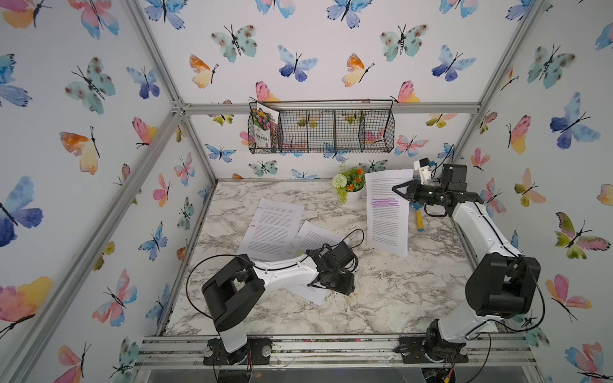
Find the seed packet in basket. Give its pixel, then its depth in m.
(264, 118), 0.901 m
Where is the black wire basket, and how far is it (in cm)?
(346, 125), 98.7 cm
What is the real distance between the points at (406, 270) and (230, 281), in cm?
68.5
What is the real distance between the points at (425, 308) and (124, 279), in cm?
96.9
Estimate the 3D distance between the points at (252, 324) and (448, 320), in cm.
59.9
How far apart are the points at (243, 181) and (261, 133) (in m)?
0.382
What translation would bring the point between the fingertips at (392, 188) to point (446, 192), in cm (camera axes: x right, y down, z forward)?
8.5, 2.5, -19.5
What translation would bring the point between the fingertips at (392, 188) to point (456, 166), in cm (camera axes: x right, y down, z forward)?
12.1, -5.0, -18.1
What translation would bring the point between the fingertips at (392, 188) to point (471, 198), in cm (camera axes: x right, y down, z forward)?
13.4, 4.0, -22.6
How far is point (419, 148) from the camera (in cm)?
112.9
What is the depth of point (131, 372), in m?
0.717
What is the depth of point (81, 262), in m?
0.523
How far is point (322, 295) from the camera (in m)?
0.866
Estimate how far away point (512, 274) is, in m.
0.494
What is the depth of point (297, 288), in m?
0.886
